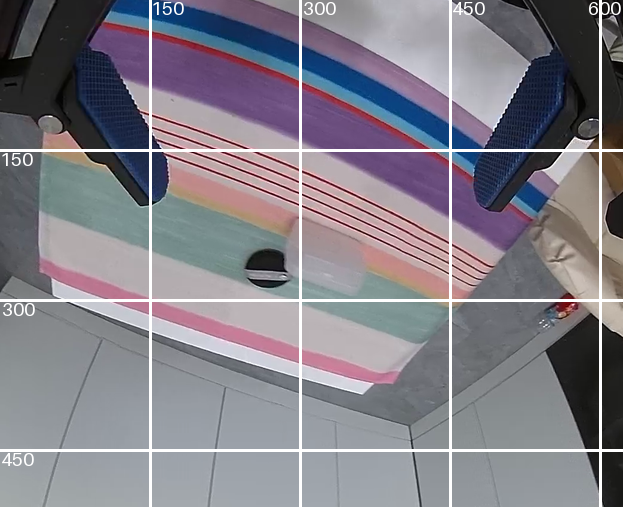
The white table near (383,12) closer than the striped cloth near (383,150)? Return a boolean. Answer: true
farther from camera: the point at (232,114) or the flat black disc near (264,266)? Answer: flat black disc near (264,266)
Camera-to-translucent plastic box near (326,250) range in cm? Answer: 36
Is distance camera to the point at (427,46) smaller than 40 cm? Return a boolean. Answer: true
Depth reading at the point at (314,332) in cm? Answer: 51
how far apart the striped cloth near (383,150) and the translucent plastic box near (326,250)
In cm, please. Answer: 12
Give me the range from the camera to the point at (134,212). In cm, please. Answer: 39
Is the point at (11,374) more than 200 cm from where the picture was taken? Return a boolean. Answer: false
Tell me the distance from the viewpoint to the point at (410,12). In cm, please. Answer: 27
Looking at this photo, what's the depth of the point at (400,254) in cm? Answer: 43
